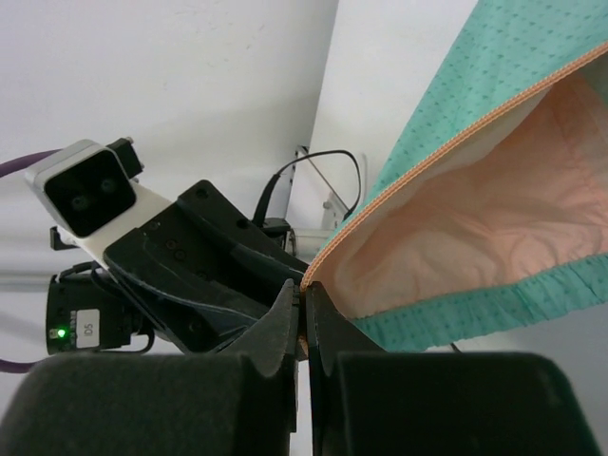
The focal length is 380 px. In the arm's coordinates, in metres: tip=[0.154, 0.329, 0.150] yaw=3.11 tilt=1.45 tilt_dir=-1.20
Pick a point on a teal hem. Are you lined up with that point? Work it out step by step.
Teal hem: at (435, 322)
Spot straight below the gripper: (554, 298)
Gap right in the image: about -0.026 m
Gap up in the image: about -0.011 m
Image right, in the arm's axes = (cos(yaw), sin(yaw)) = (cos(3.11), sin(3.11)) = (-1.000, 0.032)
Image up, in the arm's axes = (-sin(yaw), cos(yaw)) = (-0.032, -1.000)
Move = gap right * image right + gap up * image up = -0.026 * (-1.000, 0.032) + (-0.011) * (-0.032, -1.000) = (0.026, 0.010) m
Target = tip + move = (0.154, 0.329) + (0.026, 0.010) = (0.180, 0.339) m
Distance to move = sqrt(0.026^2 + 0.010^2) = 0.028 m
Lined up (within 0.02 m)? 0.028 >= 0.02, so no
